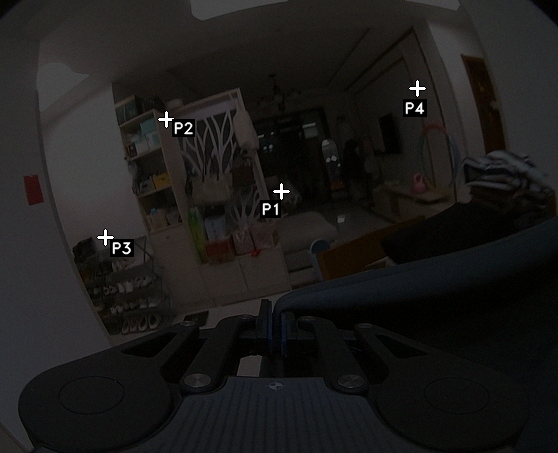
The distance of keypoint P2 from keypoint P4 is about 2.97 metres.
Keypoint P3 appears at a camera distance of 2.29 metres.
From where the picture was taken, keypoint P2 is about 2.21 metres away.
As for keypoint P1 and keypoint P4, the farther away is keypoint P1.
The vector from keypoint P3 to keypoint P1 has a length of 2.43 metres.
